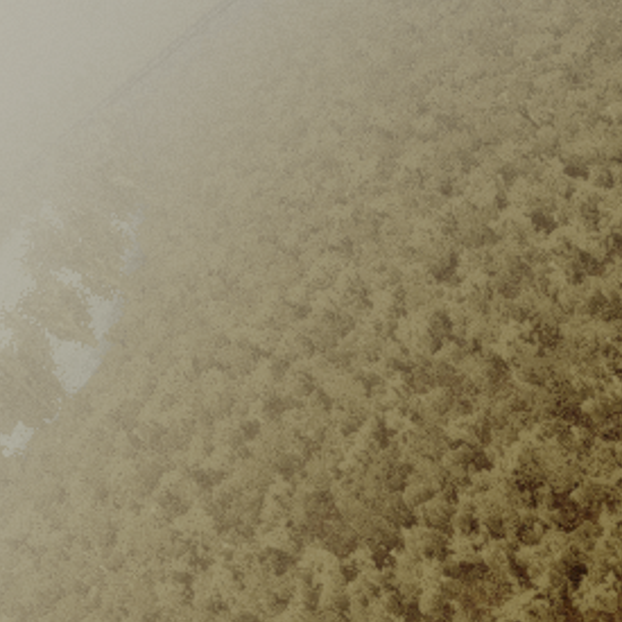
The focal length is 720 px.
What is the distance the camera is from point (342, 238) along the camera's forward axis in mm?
13958

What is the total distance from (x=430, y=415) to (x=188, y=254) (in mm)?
9267

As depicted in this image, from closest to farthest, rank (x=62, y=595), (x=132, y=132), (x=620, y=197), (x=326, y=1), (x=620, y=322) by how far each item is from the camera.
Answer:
(x=620, y=322) → (x=620, y=197) → (x=62, y=595) → (x=326, y=1) → (x=132, y=132)

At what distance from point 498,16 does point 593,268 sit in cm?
842

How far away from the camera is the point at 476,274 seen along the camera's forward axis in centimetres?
1072

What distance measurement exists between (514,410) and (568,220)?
2702 millimetres

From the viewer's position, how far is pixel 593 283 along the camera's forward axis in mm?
9400

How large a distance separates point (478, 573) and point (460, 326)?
3.51m

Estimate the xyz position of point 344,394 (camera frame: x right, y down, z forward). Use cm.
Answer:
(46, 123, 1117)

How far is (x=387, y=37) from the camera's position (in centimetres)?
1817

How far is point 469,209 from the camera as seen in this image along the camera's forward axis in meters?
11.8

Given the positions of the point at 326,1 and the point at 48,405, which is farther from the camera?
the point at 326,1

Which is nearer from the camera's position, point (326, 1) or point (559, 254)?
point (559, 254)

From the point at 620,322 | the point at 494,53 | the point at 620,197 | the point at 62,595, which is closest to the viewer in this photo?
the point at 620,322

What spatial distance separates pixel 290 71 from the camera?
844 inches

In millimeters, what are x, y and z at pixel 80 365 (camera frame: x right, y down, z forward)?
(-6036, 1377, 18407)

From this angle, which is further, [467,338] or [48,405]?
[48,405]

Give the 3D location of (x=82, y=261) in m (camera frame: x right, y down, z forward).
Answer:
(-6.60, -1.46, 20.16)

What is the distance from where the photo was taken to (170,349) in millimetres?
14710

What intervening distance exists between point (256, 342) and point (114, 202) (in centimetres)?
1176
